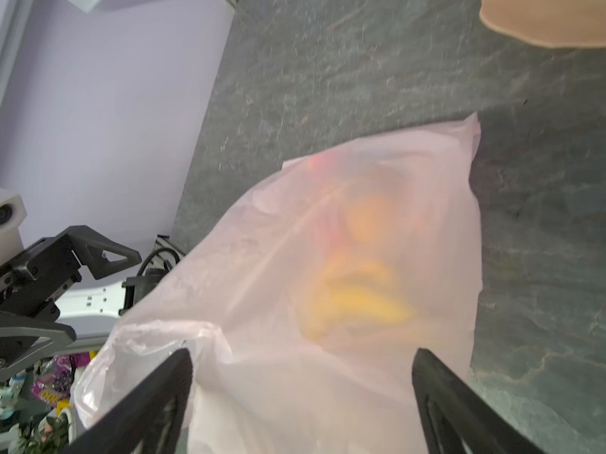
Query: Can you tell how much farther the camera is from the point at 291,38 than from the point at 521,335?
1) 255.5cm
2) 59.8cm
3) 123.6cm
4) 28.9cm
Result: 4
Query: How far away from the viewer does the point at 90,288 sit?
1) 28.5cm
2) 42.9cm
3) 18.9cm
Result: 2
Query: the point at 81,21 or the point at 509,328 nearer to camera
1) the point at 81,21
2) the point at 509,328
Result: 2
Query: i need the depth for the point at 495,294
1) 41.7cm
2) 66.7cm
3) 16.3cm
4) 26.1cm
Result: 4
